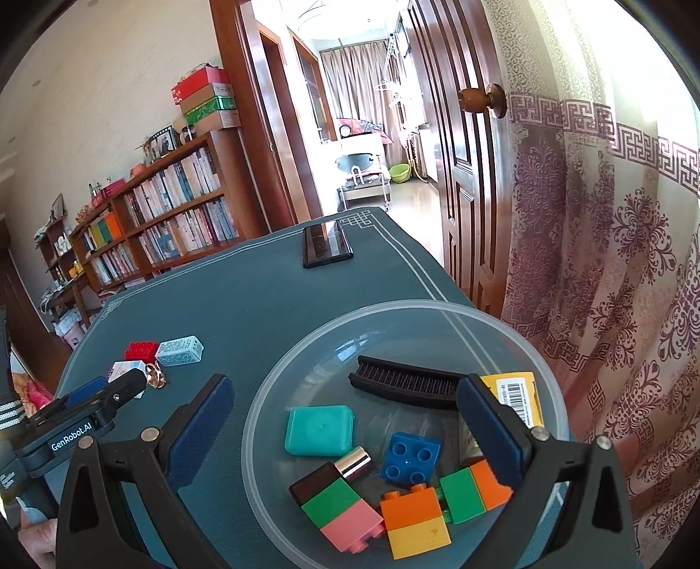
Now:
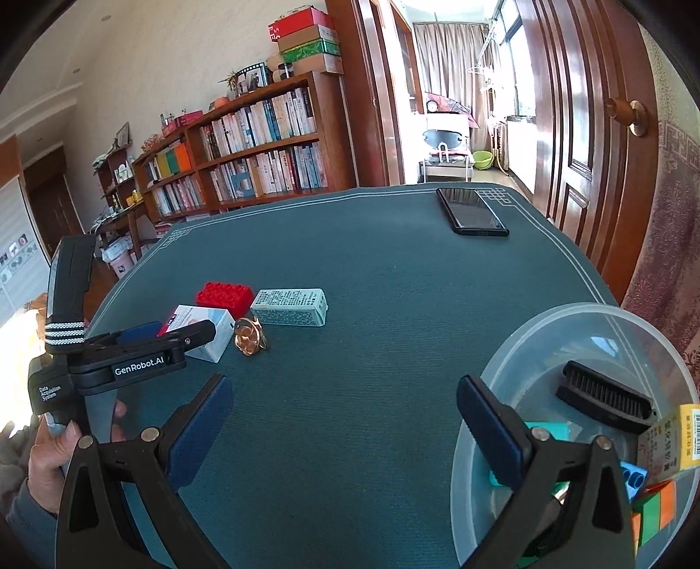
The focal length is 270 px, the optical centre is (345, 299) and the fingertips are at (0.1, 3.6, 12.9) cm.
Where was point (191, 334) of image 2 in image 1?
[118, 389]
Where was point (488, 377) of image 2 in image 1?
[268, 383]
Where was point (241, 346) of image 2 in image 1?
[151, 383]
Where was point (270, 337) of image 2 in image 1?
[169, 374]
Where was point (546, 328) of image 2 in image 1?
[327, 336]
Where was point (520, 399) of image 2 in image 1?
[315, 394]
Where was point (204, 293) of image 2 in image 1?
[129, 351]
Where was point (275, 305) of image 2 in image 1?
[168, 352]
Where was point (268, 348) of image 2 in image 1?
[169, 382]
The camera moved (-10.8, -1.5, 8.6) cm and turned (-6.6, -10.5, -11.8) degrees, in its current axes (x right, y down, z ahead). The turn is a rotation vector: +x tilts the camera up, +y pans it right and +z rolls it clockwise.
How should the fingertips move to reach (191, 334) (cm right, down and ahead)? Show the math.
Same point in image 1: (118, 389)
Lens distortion: too large to triangulate
Estimated depth ≈ 18.1 cm
Right of the camera ≈ -11.7 cm
Down from the camera ≈ 2.7 cm
From the fingertips = (right, down, depth) − fingertips = (-11.7, 2.7, 18.1) − (0.1, 3.6, 12.9) = (-11.8, -0.9, 5.2) cm
Between the fingers? no
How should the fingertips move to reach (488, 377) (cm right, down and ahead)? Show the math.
Same point in image 1: (268, 383)
Lens distortion: too large to triangulate
Estimated depth ≈ 13.0 cm
Right of the camera ≈ 7.9 cm
Down from the camera ≈ 4.3 cm
From the fingertips = (right, down, depth) − fingertips = (7.9, 4.3, 13.0) − (0.1, 3.6, 12.9) = (7.8, 0.7, 0.1) cm
Between the fingers? no
